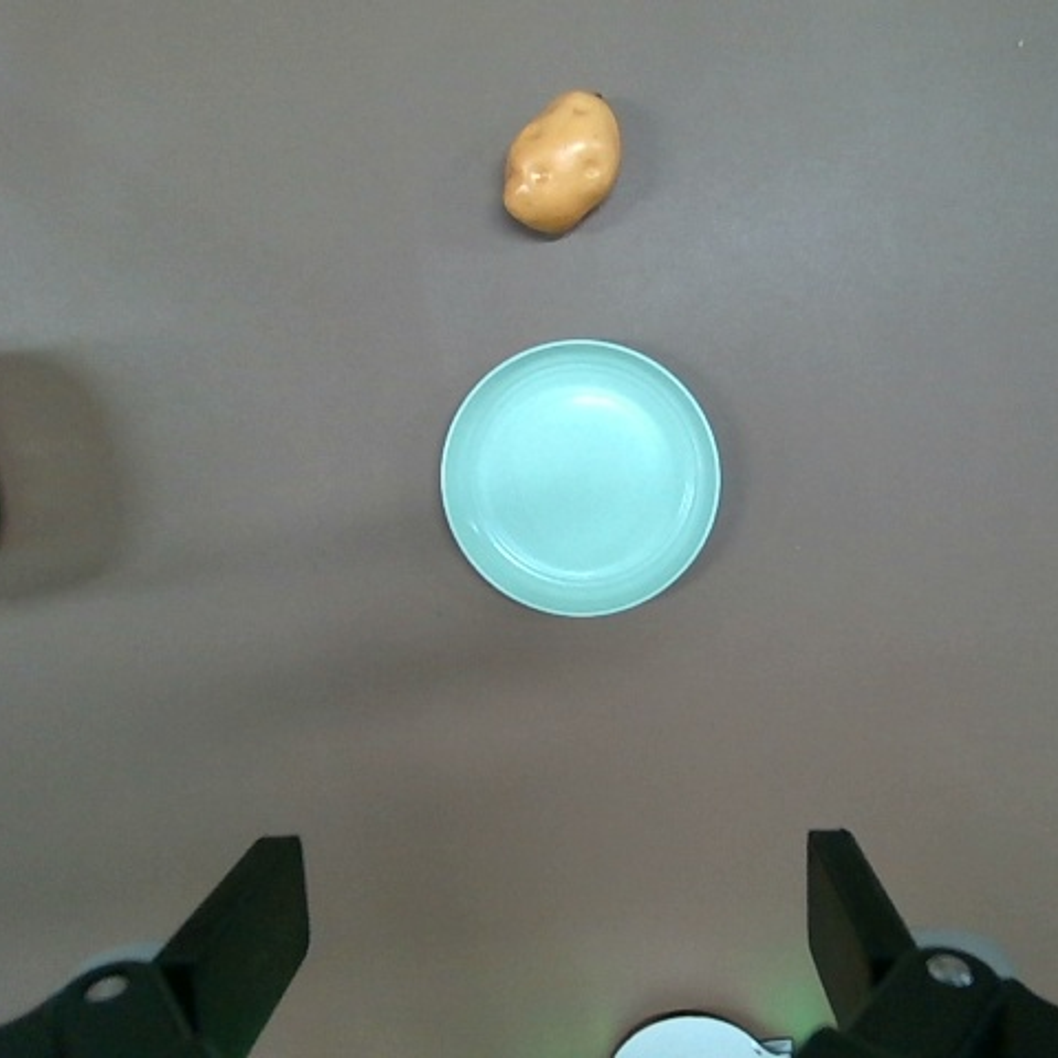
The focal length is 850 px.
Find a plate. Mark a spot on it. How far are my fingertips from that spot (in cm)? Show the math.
Where the fingertips would meet: at (565, 822), depth ~ 15.5 cm
Plate: at (580, 463), depth ~ 61.4 cm
Ahead = object depth - fingertip depth = 61.4 - 15.5 = 45.9 cm
Right of the fingertips ~ -1.7 cm
Down from the fingertips ~ -10.1 cm
Distance = sqrt(ahead**2 + right**2 + down**2) = sqrt(45.9**2 + (-1.7)**2 + (-10.1)**2) = 47.0 cm
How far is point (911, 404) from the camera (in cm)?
61.6
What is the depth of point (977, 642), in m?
0.653
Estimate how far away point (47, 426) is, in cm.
61.8
